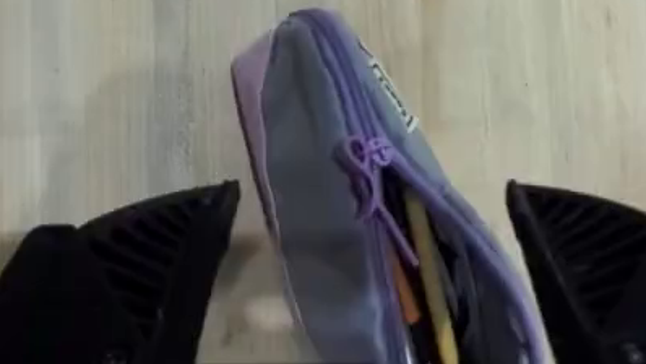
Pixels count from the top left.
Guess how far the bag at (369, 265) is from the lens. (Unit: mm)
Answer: Approx. 250 mm
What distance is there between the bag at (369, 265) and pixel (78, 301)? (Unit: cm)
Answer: Approx. 14.0 cm
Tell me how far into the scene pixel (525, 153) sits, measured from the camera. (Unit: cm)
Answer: Approx. 37.6 cm
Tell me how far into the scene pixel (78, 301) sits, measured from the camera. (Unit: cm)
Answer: Approx. 12.9 cm
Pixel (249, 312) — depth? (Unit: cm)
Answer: Approx. 32.6 cm
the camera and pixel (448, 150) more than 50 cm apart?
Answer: Nope
